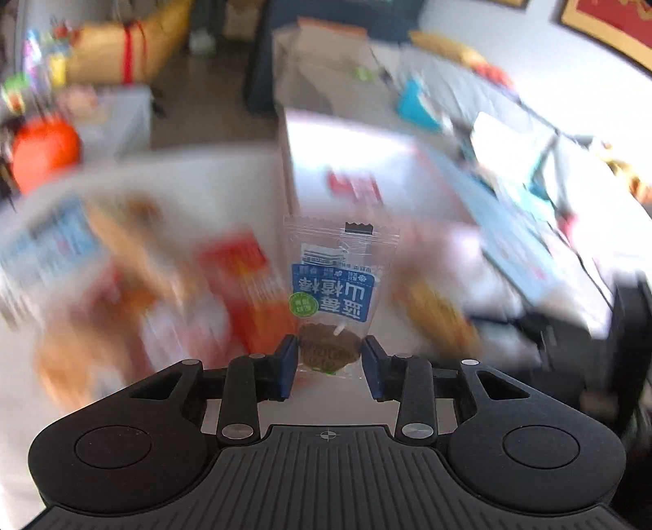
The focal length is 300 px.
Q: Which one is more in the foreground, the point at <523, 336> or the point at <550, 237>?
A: It's the point at <523, 336>.
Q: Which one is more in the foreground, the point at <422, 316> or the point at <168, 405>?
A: It's the point at <168, 405>.
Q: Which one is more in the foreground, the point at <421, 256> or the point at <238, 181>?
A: It's the point at <421, 256>.
